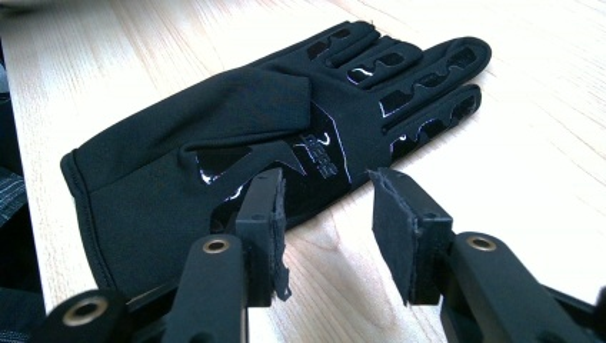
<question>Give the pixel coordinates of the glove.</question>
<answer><250, 122></answer>
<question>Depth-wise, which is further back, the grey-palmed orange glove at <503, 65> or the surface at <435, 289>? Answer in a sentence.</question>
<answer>No grey-palmed orange glove in view, so I can't say.</answer>
